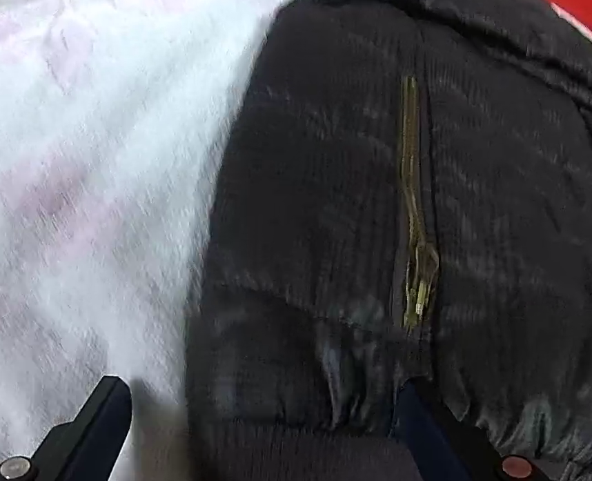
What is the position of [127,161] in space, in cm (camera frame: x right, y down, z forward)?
(-6.7, -3.2, 15.8)

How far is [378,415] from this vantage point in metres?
0.12

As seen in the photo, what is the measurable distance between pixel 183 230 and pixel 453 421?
0.351 ft

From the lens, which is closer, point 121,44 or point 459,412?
point 459,412

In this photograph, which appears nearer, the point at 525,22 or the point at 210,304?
the point at 210,304

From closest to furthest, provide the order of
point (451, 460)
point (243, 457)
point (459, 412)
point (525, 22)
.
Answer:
point (451, 460) < point (243, 457) < point (459, 412) < point (525, 22)

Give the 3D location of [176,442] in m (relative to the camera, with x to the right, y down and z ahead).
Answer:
(-0.035, 0.059, 0.111)

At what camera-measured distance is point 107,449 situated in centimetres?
8.7

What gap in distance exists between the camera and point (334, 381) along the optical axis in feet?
0.39

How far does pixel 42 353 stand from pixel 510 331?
16.5 centimetres

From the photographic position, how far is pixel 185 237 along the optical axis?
0.14 m

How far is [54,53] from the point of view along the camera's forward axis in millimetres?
183

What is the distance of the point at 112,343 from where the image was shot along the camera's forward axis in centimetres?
12.1

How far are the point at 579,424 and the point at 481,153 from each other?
138 millimetres

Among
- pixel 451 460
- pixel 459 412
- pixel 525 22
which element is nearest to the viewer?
pixel 451 460

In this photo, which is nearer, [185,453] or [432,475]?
[432,475]

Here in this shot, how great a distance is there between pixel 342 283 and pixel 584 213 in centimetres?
17.7

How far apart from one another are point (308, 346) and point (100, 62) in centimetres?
17.2

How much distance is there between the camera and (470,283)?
0.15 m

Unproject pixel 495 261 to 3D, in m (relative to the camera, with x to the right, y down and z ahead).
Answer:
(0.082, 0.008, 0.161)

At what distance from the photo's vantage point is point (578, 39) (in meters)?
0.34

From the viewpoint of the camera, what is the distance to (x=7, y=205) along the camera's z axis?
13.7 centimetres

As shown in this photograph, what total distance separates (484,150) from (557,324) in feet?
0.32
